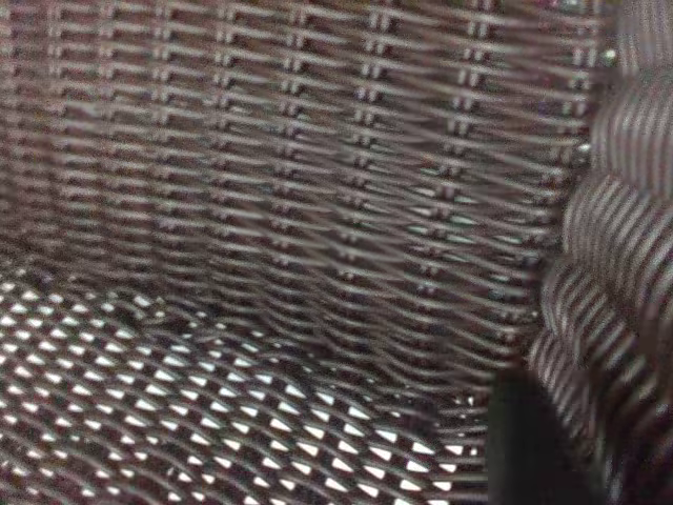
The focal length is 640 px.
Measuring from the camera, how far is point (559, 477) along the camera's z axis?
89mm

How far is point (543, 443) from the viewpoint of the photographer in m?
0.097
